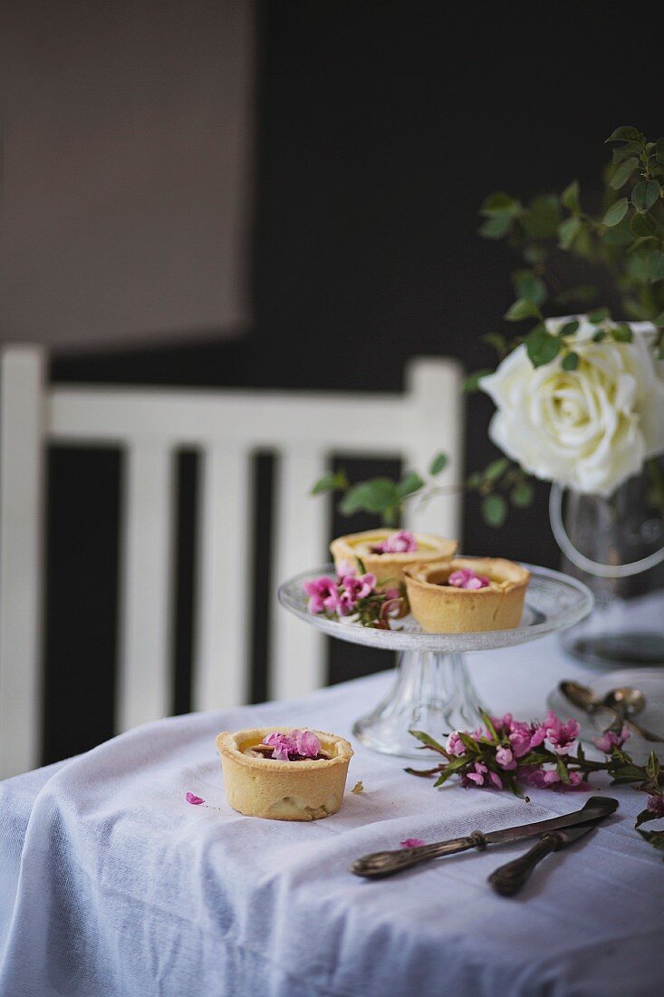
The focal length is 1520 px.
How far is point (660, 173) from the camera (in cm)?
96.5
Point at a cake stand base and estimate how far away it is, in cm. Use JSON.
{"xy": [422, 704], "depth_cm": 100.3}
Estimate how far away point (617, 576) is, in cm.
125.2
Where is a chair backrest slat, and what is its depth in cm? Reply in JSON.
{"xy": [146, 585], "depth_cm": 160.3}
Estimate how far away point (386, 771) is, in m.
0.950
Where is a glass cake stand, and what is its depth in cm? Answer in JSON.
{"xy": [441, 657], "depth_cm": 101.0}
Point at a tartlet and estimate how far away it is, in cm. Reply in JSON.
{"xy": [283, 777], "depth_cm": 85.1}
